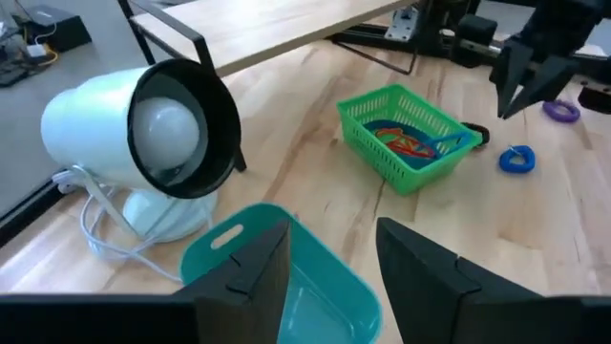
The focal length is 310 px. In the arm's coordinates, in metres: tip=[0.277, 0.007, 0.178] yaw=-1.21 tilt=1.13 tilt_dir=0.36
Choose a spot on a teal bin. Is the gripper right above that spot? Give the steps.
Teal bin: at (331, 314)
Going straight down, the gripper lands: below the picture
Error right in the picture ≈ 0.011 m
Error up in the picture ≈ 0.040 m
Picture right, in the arm's axes = (cos(yaw), sin(yaw)) = (cos(-1.21), sin(-1.21)) = (0.353, -0.936)
Picture up, in the arm's axes = (-sin(yaw), cos(yaw)) = (0.936, 0.353)
Move = error right × picture right + error up × picture up = 0.011 × (0.353, -0.936) + 0.040 × (0.936, 0.353) = (0.041, 0.004) m
New position = tip + move = (0.277, 0.007) + (0.041, 0.004) = (0.318, 0.011) m
Length of the move = √(0.041² + 0.004²) = 0.041 m
Lined up (within 0.02 m)? 0.041 ≥ 0.02, so no
